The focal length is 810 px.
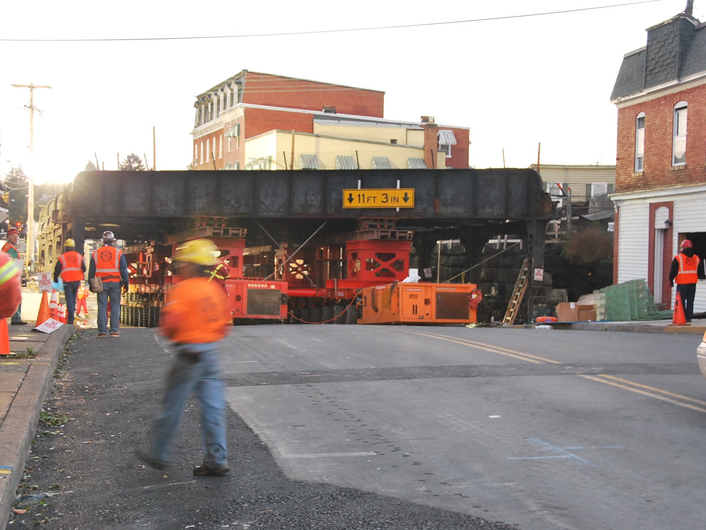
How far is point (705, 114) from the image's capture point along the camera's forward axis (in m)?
24.8

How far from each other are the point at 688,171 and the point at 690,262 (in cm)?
817

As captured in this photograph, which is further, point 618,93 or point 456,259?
point 456,259

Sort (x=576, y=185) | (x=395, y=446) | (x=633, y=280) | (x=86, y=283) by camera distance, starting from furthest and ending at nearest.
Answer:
(x=576, y=185)
(x=86, y=283)
(x=633, y=280)
(x=395, y=446)

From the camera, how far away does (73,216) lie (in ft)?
94.6

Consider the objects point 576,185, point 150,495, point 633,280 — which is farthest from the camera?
point 576,185

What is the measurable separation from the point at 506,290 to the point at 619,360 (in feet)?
78.3

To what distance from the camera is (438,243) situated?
44618 mm

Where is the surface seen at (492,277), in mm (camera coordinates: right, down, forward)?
(6312, 565, 36928)

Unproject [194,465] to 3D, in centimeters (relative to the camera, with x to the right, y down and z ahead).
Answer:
(-121, 153, 622)

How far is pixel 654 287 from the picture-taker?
89.8ft

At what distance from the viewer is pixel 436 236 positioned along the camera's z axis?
37.8m

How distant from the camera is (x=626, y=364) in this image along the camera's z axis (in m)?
11.5

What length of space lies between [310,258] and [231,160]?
34217 millimetres

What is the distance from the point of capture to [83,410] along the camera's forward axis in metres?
8.45

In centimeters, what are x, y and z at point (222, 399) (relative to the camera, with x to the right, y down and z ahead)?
(-97, 100, 606)

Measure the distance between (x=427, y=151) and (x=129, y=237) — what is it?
28.7 meters

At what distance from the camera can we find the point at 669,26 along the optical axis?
1049 inches

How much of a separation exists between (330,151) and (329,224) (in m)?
28.5

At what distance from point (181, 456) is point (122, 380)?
4.22 m

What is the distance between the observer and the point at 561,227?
39.3 metres

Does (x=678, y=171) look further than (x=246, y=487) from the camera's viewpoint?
Yes

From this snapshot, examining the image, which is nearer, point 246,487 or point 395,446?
point 246,487
